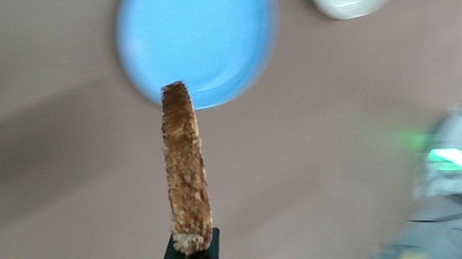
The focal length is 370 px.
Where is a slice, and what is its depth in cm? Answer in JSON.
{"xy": [186, 163], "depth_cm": 13.1}
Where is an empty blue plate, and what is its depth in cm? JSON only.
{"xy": [198, 23], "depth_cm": 45.8}
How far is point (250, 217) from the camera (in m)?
0.641
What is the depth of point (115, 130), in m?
0.451
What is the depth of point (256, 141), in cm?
59.0
